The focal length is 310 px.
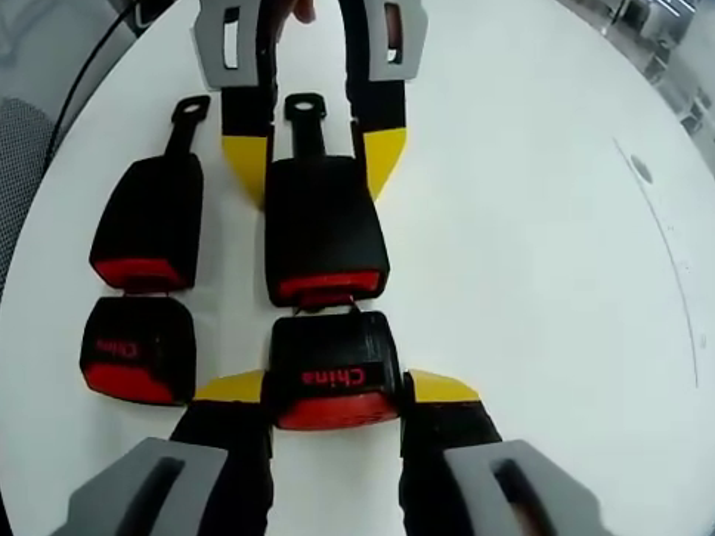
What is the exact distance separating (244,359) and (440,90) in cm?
26.2

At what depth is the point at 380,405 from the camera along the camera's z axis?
11.3cm

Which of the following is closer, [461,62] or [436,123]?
[436,123]

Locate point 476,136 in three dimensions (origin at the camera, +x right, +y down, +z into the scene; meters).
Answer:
(0.099, -0.103, 0.226)

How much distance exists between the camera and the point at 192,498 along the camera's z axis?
4.3 centimetres

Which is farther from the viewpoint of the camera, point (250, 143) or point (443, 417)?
point (250, 143)

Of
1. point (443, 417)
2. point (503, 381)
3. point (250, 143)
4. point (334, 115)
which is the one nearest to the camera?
point (443, 417)

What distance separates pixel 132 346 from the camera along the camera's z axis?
9.7 cm

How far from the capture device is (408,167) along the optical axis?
0.198 metres

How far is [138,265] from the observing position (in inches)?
4.32

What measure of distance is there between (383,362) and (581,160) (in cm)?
28.0

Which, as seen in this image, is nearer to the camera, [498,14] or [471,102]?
[471,102]

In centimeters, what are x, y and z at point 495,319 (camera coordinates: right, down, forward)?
(7.7, 2.9, 16.1)

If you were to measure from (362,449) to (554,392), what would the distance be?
115 mm

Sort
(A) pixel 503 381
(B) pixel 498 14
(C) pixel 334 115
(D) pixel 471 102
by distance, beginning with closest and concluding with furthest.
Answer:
(A) pixel 503 381
(C) pixel 334 115
(D) pixel 471 102
(B) pixel 498 14

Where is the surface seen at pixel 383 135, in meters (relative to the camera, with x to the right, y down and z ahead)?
(0.013, -0.061, 0.136)

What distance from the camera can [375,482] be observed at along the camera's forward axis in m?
0.118

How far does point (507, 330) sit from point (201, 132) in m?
0.231

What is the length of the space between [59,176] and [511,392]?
1.124 ft

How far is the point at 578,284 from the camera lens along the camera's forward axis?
7.16 inches

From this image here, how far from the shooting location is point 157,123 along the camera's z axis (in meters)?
0.189

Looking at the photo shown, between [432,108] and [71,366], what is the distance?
309 millimetres

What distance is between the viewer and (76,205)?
148 millimetres
